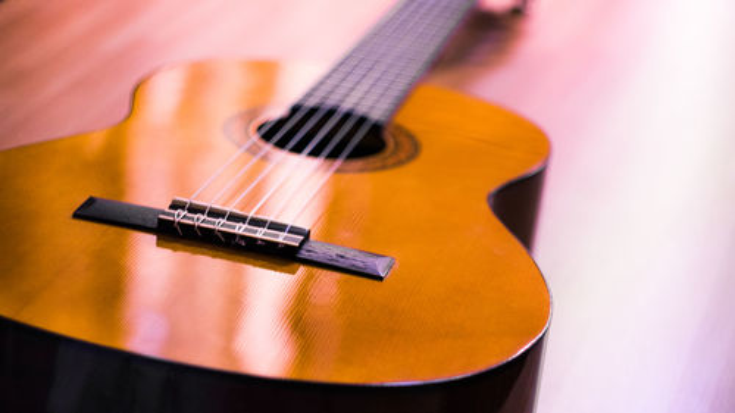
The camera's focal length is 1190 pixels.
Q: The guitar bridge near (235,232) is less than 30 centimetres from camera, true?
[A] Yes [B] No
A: B
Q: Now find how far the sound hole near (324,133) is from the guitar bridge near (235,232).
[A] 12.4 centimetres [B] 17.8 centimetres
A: B
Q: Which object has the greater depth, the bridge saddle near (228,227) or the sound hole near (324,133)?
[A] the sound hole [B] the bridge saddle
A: A
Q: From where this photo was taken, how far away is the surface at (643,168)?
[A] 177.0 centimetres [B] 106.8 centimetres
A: B
